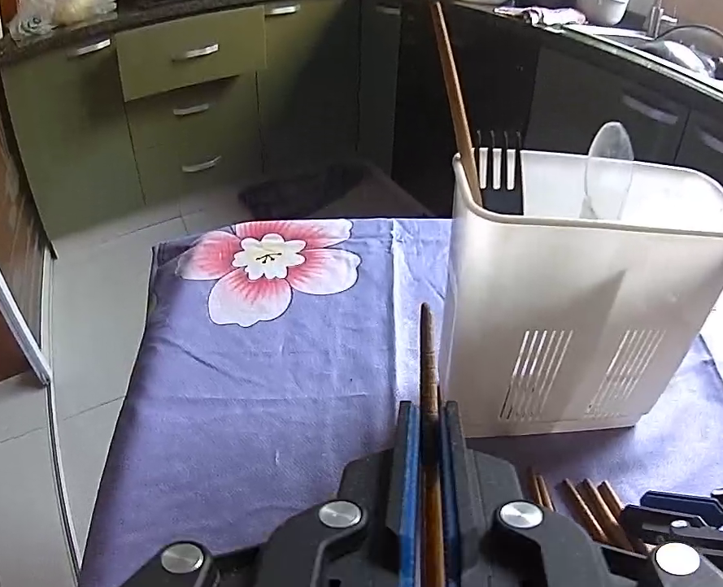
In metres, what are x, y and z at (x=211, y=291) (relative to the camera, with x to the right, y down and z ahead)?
(-0.121, -0.002, 0.391)

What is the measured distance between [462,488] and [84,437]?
1268 millimetres

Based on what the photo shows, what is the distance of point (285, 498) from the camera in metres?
0.257

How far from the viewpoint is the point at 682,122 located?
731 millimetres

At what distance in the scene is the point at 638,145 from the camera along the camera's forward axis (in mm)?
843

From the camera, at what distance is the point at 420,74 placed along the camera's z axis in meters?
1.436

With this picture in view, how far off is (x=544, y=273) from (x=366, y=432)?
0.150 m

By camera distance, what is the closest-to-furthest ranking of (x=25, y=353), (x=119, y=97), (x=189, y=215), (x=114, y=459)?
(x=114, y=459) → (x=25, y=353) → (x=119, y=97) → (x=189, y=215)

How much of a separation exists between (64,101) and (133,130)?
0.274m

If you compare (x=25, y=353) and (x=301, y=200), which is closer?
(x=25, y=353)

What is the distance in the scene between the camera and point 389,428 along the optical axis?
0.959 feet

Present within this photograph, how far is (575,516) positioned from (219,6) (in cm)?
162.6

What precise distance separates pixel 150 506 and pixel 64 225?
1685 mm

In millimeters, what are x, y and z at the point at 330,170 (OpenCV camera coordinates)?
(-130, -491, 1968)

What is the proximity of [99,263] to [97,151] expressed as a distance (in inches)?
15.13

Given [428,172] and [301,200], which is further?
[301,200]

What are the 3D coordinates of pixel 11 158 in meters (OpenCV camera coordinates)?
(-1.162, -0.433, 1.304)

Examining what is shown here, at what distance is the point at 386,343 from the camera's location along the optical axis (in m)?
0.346

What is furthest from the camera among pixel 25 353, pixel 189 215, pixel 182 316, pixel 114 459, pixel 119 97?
pixel 189 215

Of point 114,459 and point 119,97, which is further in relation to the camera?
point 119,97

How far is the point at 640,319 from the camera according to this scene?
0.695 ft

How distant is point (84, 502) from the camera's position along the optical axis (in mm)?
951

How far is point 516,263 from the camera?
193 millimetres
